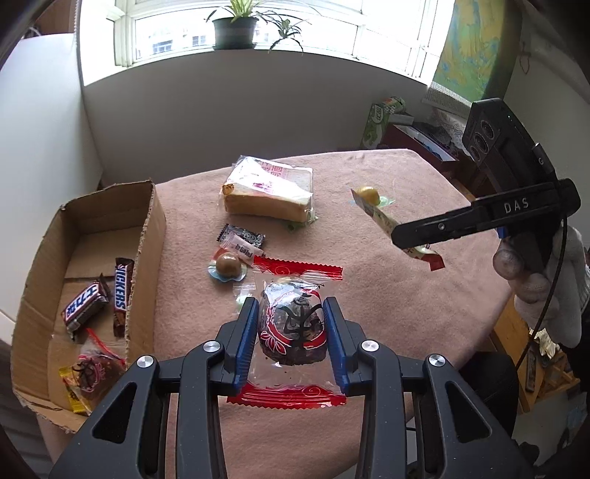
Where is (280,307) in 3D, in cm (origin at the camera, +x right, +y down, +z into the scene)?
(-0.5, 3.1, 10.8)

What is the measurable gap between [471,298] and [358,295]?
18.0cm

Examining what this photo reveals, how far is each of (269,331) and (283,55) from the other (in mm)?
806

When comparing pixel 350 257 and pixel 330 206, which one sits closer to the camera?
pixel 350 257

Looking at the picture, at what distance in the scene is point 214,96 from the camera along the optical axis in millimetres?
579

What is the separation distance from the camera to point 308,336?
0.101 meters

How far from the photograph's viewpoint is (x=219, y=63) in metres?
0.498

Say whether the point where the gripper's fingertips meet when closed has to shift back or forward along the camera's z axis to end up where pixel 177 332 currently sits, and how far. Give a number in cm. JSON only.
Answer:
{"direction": "forward", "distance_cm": 4.8}

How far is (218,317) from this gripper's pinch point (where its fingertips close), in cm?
9.9

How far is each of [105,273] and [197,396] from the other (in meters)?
0.239

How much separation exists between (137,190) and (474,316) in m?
0.453

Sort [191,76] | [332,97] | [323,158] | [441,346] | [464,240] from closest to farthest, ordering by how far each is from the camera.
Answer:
1. [441,346]
2. [464,240]
3. [323,158]
4. [191,76]
5. [332,97]

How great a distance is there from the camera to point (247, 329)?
0.091 metres

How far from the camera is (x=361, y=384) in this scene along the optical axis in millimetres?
64

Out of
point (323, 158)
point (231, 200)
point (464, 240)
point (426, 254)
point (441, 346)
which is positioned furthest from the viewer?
point (323, 158)

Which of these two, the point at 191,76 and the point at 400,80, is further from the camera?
the point at 400,80

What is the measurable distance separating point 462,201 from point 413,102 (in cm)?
87.9

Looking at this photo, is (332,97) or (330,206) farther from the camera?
(332,97)

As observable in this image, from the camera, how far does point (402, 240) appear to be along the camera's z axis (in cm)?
15.9

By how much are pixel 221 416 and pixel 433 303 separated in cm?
25.2

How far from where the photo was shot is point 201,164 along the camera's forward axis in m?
0.740

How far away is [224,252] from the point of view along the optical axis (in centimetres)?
23.9

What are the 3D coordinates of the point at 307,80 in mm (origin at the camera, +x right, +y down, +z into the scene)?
(59, -591, 661)

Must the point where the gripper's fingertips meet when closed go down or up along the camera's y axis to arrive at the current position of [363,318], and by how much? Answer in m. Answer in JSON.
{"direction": "down", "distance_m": 0.039}

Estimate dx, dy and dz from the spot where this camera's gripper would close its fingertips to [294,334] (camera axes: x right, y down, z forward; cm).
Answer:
(0.2, 0.7, -2.9)

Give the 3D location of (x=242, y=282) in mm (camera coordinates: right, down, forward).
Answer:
(-49, 38, 224)

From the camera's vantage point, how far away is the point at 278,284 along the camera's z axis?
0.120 meters
